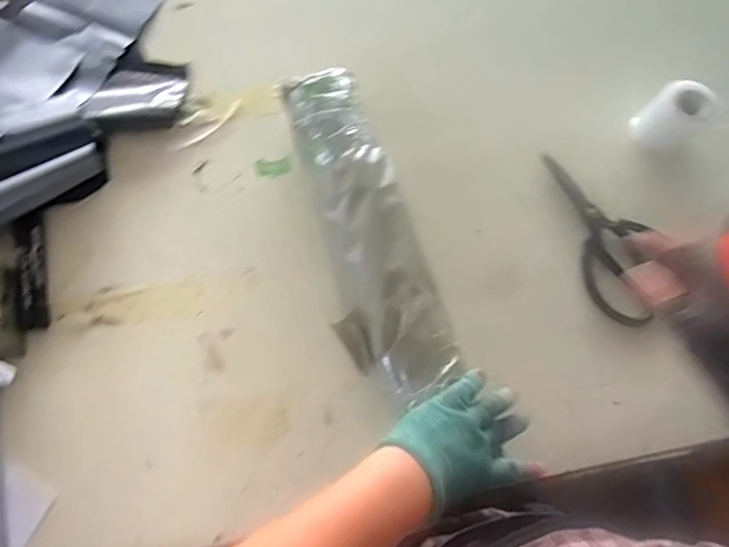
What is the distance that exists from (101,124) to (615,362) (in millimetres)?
645

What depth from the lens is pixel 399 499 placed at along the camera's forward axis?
14.73 inches

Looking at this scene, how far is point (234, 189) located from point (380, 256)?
20.8 cm

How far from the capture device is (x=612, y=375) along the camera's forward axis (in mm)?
589

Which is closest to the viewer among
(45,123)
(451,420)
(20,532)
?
(451,420)

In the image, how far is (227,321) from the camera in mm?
566

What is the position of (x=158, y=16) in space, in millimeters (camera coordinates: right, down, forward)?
(-282, -351, 676)

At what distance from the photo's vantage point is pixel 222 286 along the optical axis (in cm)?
57.7

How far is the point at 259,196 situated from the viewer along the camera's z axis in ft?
2.003

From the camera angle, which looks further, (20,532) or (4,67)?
(4,67)

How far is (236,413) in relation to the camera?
21.54 inches

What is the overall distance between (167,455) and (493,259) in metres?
0.415

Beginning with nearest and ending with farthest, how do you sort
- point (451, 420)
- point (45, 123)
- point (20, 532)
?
1. point (451, 420)
2. point (20, 532)
3. point (45, 123)

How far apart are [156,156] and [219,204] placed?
0.105 meters

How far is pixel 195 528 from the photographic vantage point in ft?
1.713

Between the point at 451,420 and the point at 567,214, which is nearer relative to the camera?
the point at 451,420

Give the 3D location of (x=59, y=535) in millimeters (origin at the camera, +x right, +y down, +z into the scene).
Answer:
(-299, 257, 497)

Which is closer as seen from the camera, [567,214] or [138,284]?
[138,284]

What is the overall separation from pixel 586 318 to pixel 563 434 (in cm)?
12.5

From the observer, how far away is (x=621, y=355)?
1.945 ft

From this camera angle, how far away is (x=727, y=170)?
663mm

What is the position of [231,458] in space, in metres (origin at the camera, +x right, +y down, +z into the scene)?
(-0.139, 0.191, 0.540)

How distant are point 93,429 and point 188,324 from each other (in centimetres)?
14.3
